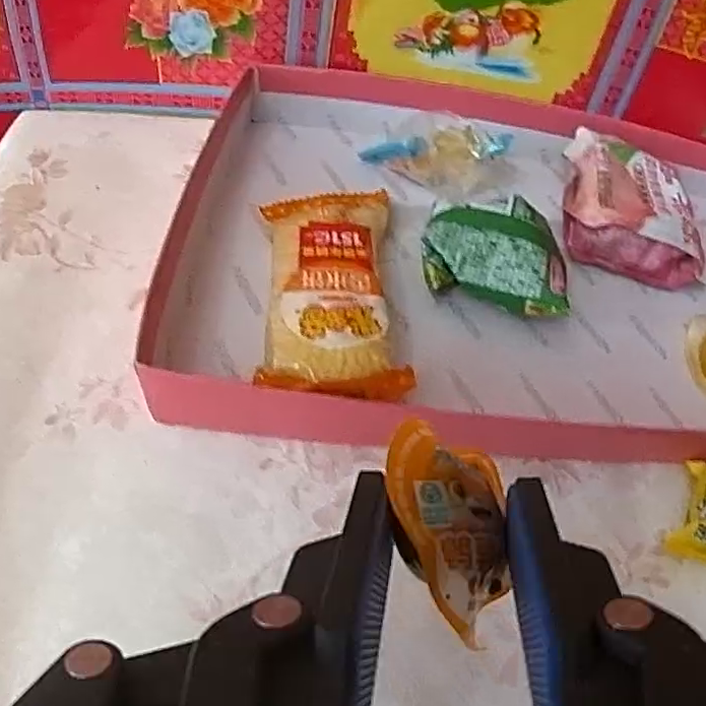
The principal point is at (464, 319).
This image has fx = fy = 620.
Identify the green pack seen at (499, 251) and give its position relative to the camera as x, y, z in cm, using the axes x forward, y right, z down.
[22.2, 2.0, -2.9]
